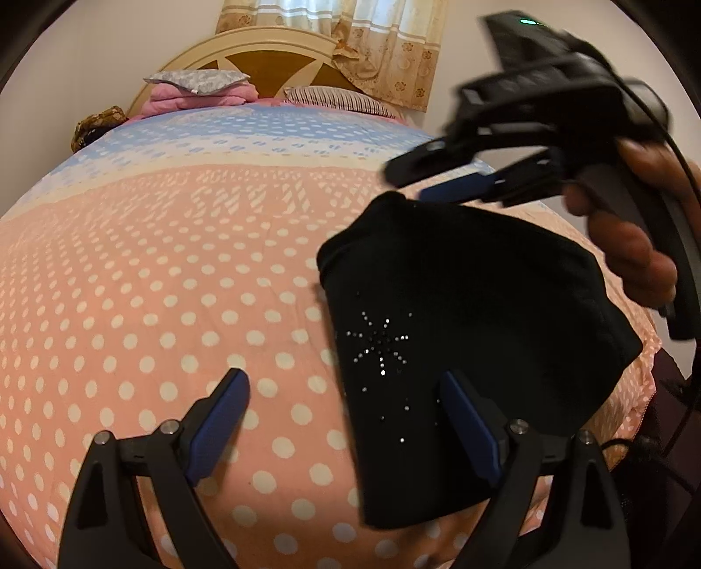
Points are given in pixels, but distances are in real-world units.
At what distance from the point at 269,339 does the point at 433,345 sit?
0.090 meters

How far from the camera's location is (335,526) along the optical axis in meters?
0.085

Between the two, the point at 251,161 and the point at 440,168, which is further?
the point at 251,161

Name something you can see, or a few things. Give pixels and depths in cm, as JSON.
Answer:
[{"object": "pink polka-dot bedspread", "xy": [175, 285], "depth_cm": 16.0}, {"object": "folded black fabric pants", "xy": [473, 332], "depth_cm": 13.5}]

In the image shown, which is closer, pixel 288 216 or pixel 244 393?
pixel 244 393

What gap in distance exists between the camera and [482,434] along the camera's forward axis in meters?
0.073

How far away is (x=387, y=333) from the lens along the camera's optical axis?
0.135 metres

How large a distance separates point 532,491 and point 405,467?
6.4 centimetres

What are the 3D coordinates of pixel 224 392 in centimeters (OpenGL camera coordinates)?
(-4.8, -3.7, -9.6)

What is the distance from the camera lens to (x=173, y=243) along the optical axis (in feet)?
0.632

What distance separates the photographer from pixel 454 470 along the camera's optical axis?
0.309 feet

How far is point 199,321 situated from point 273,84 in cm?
176.7

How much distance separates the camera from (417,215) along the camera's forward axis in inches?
6.30

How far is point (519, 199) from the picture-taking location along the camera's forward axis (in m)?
0.164

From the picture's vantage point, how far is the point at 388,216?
163mm

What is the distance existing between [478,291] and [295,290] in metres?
0.117

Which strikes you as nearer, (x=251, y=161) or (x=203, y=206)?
(x=203, y=206)

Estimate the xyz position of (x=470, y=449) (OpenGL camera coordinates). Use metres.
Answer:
(0.045, -0.053, -0.078)
